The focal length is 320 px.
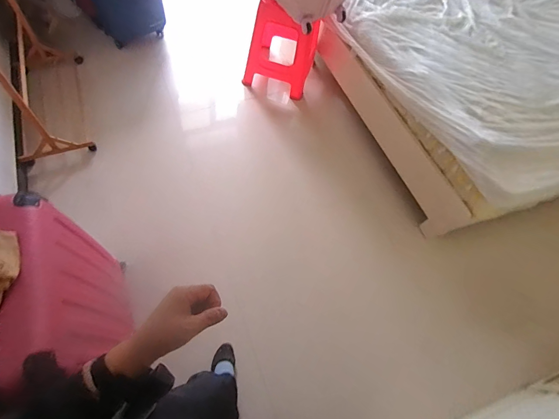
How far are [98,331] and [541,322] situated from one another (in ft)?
7.049

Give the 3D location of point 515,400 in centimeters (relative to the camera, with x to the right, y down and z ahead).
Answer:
(86.2, 70.6, 127.4)

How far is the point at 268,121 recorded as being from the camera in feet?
8.054

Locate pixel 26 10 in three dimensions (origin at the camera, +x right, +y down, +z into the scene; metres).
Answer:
(-1.364, -1.074, 1.576)

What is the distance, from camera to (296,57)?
1.738 m

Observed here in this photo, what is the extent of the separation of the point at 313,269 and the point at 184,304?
1.975 meters

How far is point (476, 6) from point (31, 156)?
7.812 feet

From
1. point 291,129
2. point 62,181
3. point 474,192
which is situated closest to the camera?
point 474,192

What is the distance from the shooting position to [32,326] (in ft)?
1.956

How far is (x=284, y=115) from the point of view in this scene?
2.361 metres

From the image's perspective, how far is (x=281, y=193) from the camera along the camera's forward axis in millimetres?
2535

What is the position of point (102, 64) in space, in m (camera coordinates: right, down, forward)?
(-1.086, -0.889, 1.840)

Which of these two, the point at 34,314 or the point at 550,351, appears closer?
the point at 34,314

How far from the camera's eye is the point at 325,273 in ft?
7.545

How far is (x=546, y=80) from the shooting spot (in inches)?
61.35

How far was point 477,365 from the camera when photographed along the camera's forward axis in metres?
1.618

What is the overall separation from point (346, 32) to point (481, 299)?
1.730 m

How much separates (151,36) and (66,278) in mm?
1767

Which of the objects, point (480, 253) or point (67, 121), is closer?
point (67, 121)

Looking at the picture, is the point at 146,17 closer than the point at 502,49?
No

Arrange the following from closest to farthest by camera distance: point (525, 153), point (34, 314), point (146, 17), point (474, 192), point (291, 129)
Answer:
point (34, 314) < point (525, 153) < point (474, 192) < point (146, 17) < point (291, 129)

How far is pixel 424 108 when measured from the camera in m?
1.418

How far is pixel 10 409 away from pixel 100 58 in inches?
76.02
